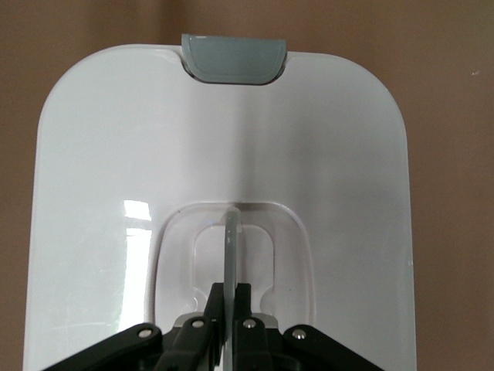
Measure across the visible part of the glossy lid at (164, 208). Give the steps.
Real span ~ 24.1 cm
Edge pixels: (32, 208), (410, 208)
Span in pixels = 410 - 32 = 378 px
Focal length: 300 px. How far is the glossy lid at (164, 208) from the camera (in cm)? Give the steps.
Distance from the camera = focal length * real span / span in pixels = 300 * 24.1 / 378 = 19.1 cm
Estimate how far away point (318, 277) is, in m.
0.199
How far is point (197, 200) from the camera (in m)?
0.201
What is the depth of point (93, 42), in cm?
33.4
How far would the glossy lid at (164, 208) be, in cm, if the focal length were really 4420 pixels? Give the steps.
Distance from the camera = focal length * real span / span in pixels = 4420 * 24.1 / 378 = 281.8 cm
